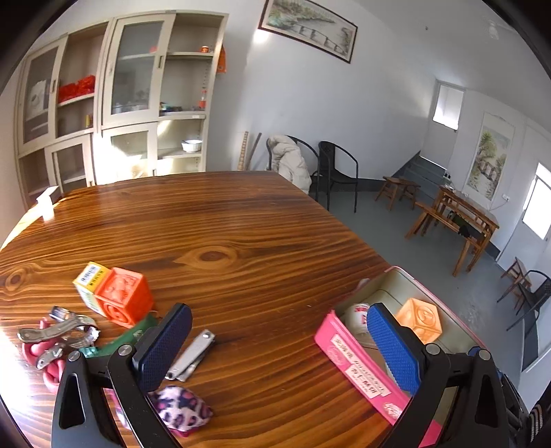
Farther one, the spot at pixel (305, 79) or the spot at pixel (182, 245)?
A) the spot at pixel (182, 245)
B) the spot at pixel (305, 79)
B) the spot at pixel (305, 79)

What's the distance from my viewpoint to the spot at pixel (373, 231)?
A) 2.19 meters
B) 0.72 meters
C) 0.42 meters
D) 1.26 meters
A) 2.19 meters

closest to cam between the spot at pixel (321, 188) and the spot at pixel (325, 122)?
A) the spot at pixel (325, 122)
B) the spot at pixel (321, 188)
A) the spot at pixel (325, 122)

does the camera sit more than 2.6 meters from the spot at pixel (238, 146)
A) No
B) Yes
A) No

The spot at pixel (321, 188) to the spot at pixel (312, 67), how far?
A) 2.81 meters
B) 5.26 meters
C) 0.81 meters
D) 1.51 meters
D) 1.51 meters

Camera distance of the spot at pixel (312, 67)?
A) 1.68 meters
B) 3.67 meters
A) 1.68 meters

